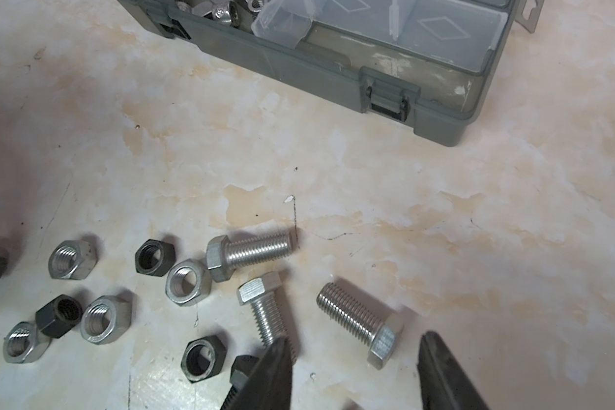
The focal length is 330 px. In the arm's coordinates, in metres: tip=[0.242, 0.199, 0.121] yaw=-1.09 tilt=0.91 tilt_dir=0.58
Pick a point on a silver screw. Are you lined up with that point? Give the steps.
Silver screw: at (350, 311)
Going straight down, the gripper lands at: (372, 340)
Gap right in the image ≈ -0.013 m
Gap up in the image ≈ 0.015 m
Image right, in the arm's axes = (cos(yaw), sin(yaw)) = (cos(-1.09), sin(-1.09)) = (0.462, -0.887)
Image up, in the arm's axes = (-sin(yaw), cos(yaw)) = (0.887, 0.462)
Move = gap right × image right + gap up × image up = -0.013 × (0.462, -0.887) + 0.015 × (0.887, 0.462) = (0.007, 0.018) m
Target = tip + move = (0.242, 0.199) + (0.007, 0.018) = (0.249, 0.217) m
Distance to move = √(0.007² + 0.018²) = 0.019 m
Lined up (within 0.02 m)? 0.019 < 0.02, so yes
